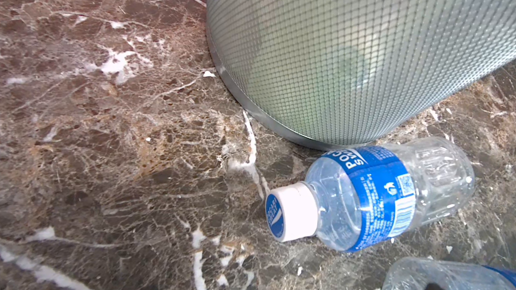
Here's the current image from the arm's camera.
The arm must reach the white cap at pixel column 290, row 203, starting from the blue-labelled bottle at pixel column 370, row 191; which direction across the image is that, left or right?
left
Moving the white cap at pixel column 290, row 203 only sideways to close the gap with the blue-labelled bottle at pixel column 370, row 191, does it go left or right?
right
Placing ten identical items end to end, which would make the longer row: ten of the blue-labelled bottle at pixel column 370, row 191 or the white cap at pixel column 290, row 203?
the blue-labelled bottle
